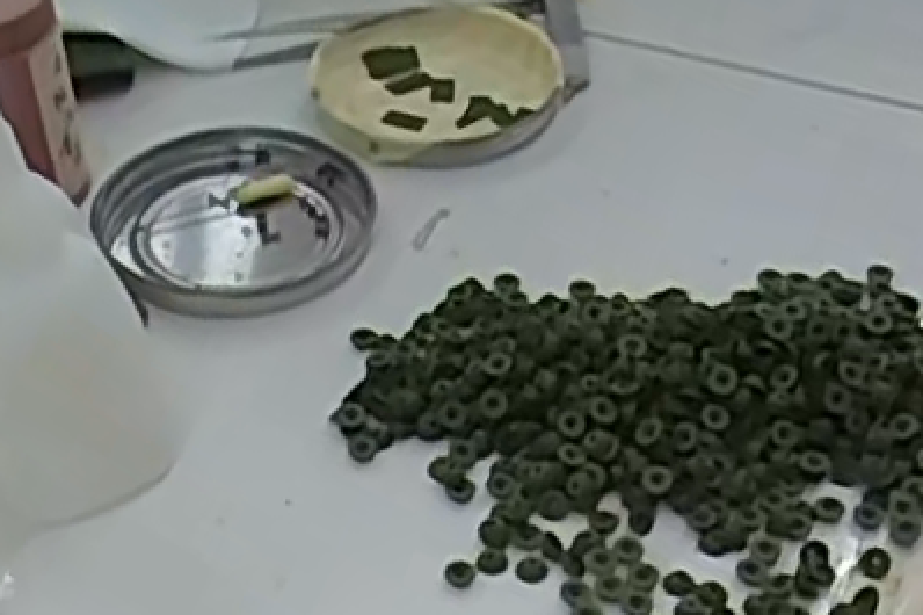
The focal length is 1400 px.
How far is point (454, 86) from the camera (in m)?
0.450
